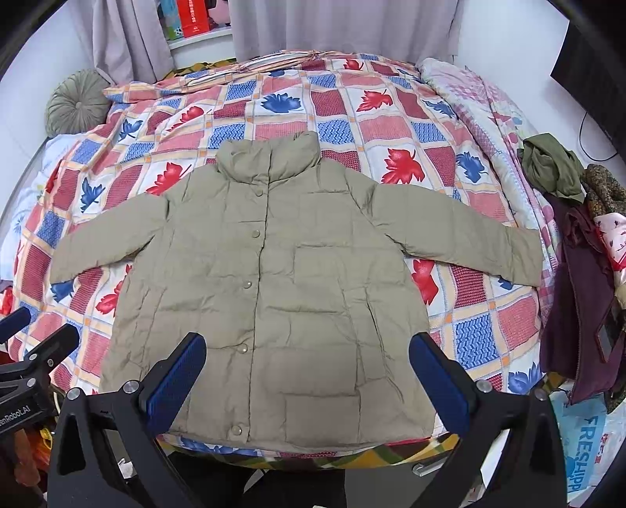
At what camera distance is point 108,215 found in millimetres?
445

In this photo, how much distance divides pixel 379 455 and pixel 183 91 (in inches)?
47.15

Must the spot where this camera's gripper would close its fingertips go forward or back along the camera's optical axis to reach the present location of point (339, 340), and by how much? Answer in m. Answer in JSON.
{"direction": "forward", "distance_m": 0.214}

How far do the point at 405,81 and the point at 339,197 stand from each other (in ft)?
2.209

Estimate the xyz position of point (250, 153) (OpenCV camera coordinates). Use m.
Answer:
(-0.124, -0.250, 0.480)

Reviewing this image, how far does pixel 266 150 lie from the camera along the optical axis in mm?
484

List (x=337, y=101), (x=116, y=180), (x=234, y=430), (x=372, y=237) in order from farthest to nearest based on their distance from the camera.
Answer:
(x=337, y=101)
(x=116, y=180)
(x=372, y=237)
(x=234, y=430)

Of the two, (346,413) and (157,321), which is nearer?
(346,413)

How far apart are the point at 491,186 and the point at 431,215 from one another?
30.7cm

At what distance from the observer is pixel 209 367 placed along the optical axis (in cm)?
31.6

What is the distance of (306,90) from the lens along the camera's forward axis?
2.055ft

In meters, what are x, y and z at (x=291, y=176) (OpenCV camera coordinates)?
(-0.033, -0.192, 0.485)

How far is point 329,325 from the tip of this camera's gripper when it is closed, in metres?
0.234

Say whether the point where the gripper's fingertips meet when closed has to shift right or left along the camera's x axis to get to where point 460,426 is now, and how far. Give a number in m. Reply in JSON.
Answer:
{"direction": "right", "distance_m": 0.054}

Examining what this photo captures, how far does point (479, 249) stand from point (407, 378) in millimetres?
296

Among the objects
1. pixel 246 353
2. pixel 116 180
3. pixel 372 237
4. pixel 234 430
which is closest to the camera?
pixel 234 430

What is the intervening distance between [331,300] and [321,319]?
0.116 ft

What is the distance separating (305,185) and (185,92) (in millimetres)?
692

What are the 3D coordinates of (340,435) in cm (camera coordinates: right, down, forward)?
(4.7, 23.2, 27.0)

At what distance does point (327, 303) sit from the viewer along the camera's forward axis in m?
0.371

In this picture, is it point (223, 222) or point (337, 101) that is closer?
point (223, 222)

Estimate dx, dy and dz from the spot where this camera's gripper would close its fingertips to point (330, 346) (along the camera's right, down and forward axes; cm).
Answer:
(3.4, 7.9, 21.0)

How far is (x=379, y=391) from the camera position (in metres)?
0.303

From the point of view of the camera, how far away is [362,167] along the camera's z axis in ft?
1.737

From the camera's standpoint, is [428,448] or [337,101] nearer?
[428,448]

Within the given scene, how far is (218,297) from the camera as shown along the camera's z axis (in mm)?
367

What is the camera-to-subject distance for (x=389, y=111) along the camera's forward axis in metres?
0.573
